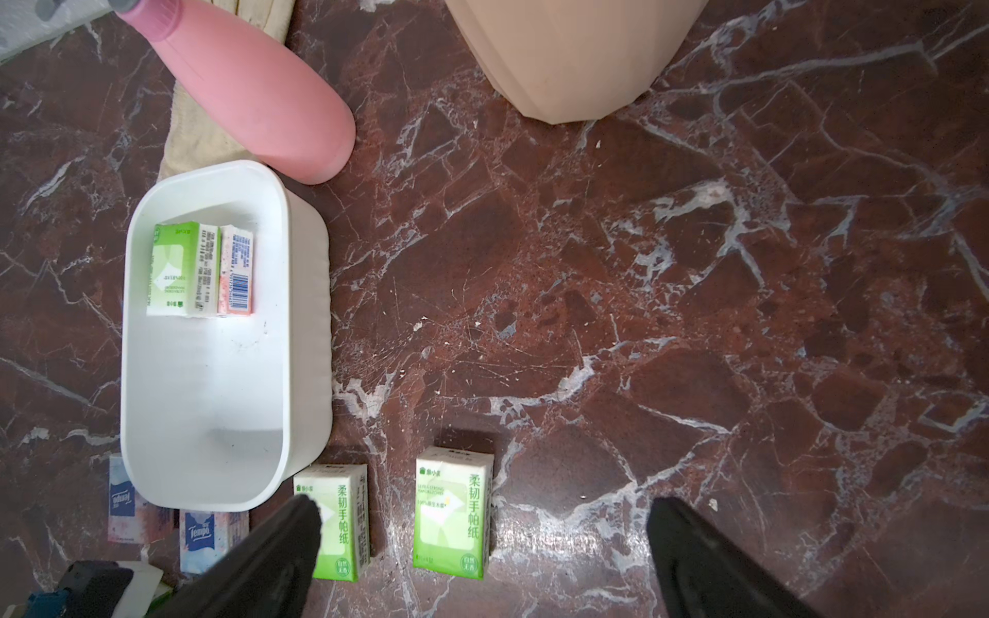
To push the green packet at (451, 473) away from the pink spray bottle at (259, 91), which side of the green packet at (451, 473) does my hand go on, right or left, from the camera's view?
left
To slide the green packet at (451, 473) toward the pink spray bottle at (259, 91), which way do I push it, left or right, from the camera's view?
left
